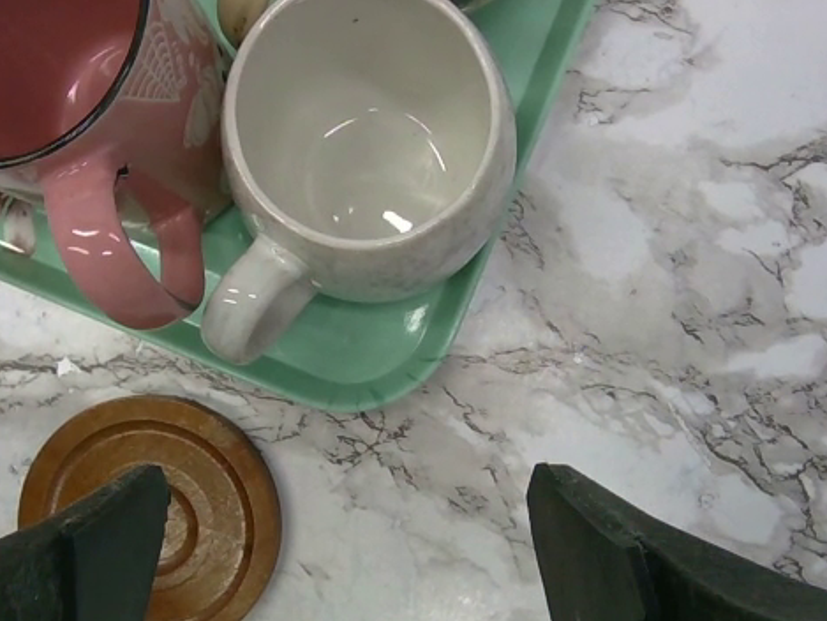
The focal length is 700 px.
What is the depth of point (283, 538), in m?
0.292
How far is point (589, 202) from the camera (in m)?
0.278
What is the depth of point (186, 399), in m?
0.287
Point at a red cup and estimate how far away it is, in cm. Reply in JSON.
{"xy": [67, 80], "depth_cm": 26.5}
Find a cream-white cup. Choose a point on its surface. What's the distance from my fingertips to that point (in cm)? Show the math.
Where the fingertips would meet: pixel (347, 476), depth: about 14.9 cm
Cream-white cup: pixel (369, 127), depth: about 26.9 cm
Ahead = object depth - fingertip depth = 26.9 - 14.9 = 12.0 cm
Right of the fingertips: about 0.3 cm
Down from the fingertips: about -12.0 cm
Distance = sqrt(ahead^2 + right^2 + down^2) = sqrt(12.0^2 + 0.3^2 + (-12.0)^2) = 17.0 cm
